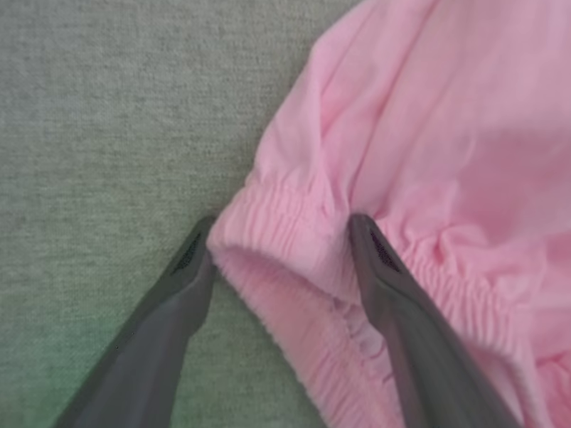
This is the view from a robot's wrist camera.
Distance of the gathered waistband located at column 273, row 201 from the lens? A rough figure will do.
90 millimetres.
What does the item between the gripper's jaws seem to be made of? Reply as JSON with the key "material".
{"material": "fabric"}
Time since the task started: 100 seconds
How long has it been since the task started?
It has been 100 seconds since the task started.
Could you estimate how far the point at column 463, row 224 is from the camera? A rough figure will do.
102 millimetres.
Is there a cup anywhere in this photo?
No, there is no cup in view.
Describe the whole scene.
A soft pink piece of cloth with a gathered edge lies in folds over a plain grey-green surface. Two dark gripper jaws reach in from the bottom of the view, on either side of a fold of the cloth.
